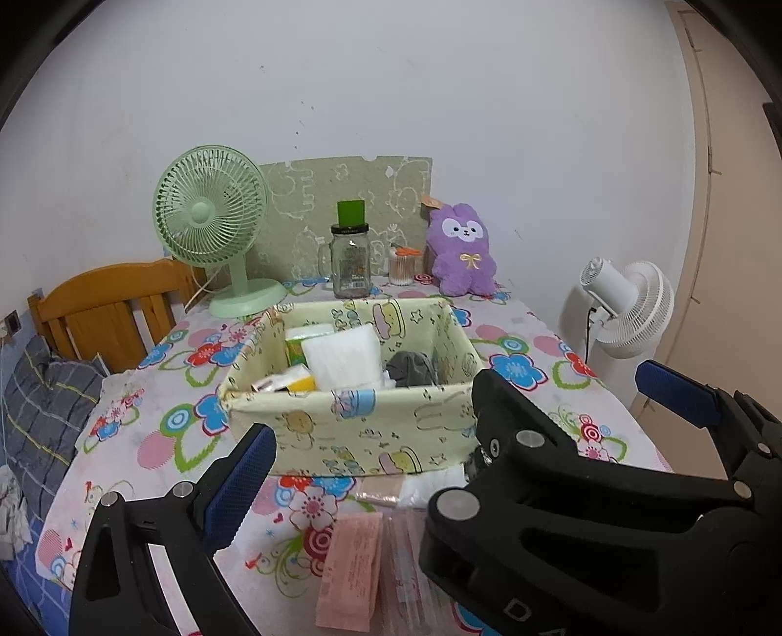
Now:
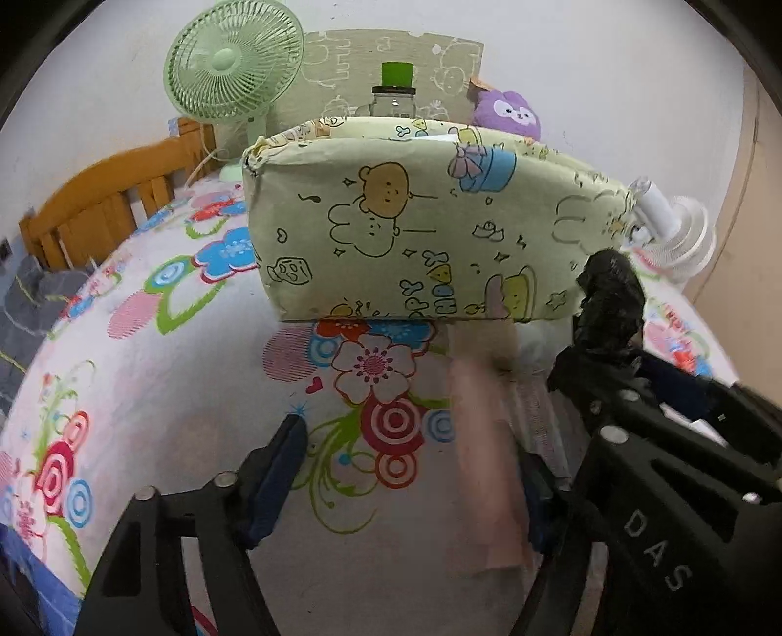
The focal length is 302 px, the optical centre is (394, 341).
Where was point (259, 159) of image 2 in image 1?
[227, 405]
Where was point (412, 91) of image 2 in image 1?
[365, 228]
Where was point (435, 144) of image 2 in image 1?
[320, 398]
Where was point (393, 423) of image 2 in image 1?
[321, 542]
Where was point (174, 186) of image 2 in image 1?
[171, 302]
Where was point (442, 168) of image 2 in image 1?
[327, 410]
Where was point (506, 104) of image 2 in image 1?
[454, 222]
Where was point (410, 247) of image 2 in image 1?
[323, 445]
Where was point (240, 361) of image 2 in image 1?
hidden
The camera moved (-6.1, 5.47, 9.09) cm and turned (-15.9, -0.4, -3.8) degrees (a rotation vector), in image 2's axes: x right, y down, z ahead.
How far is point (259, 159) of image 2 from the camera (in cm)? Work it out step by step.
In image 1: (227, 405)
Lens distortion: too large to triangulate
Depth ≈ 9.2 cm
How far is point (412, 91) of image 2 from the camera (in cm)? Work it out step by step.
In image 1: (365, 228)
Lens distortion: too large to triangulate
Depth ≈ 35.8 cm
